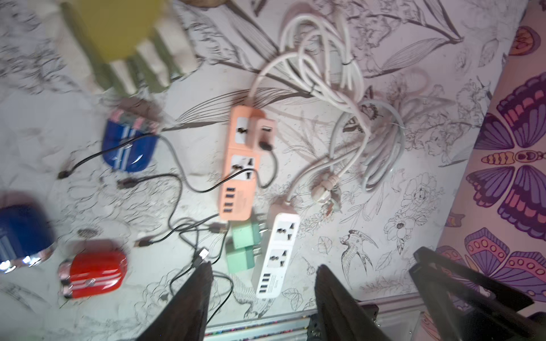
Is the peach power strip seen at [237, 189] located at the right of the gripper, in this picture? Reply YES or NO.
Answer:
NO
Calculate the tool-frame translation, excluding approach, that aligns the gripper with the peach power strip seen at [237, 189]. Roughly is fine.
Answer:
4 cm to the left and 7 cm down
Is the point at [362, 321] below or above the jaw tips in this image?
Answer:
Below
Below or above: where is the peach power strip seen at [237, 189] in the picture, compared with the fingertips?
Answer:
Above
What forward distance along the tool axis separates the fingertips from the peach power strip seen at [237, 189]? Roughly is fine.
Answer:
Around 18 cm
